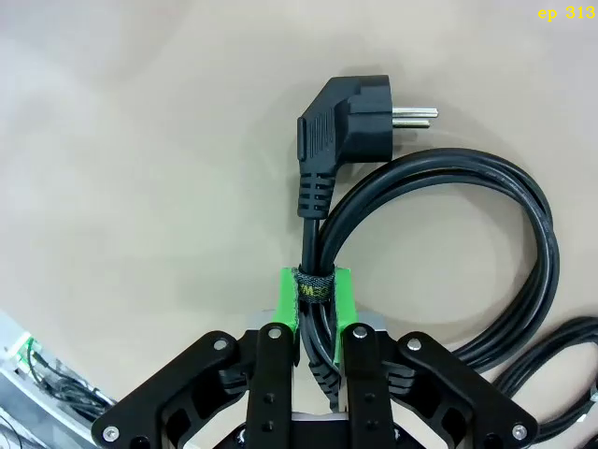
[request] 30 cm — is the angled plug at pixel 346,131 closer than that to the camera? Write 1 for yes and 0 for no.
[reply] 1
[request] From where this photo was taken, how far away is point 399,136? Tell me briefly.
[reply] Depth: 15 cm.
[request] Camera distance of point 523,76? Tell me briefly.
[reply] About 13 cm.
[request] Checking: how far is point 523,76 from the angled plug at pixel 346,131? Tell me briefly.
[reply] 10 cm or so.
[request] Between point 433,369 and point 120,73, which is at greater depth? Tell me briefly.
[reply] point 120,73
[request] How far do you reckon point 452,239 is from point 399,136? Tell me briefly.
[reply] The distance is about 6 cm.
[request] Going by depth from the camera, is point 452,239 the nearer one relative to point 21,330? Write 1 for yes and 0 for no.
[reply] 1
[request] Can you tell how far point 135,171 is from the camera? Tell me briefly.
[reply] The camera is 17 cm from point 135,171.
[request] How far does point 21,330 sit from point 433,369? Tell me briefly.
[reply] That's roughly 62 cm.
